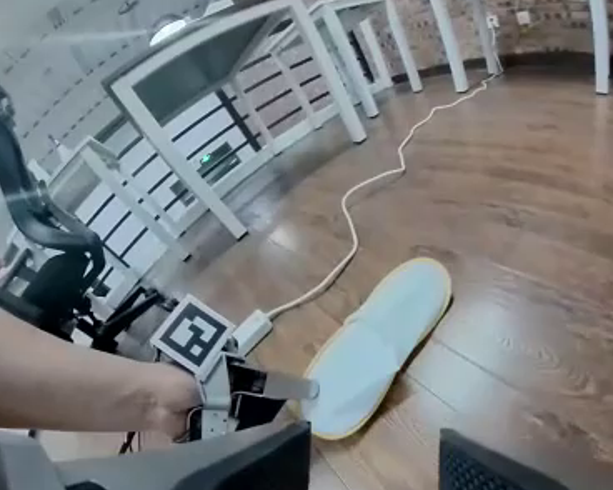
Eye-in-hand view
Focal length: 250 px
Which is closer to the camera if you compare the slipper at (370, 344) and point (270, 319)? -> The slipper at (370, 344) is in front.
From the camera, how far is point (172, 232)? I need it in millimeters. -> It's about 1978 mm away.
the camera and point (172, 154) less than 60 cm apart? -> nope
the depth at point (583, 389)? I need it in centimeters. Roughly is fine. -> The depth is 14 cm.
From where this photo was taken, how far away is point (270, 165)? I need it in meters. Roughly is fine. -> 1.95 m, roughly.
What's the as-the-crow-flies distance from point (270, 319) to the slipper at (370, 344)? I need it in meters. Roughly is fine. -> approx 0.31 m
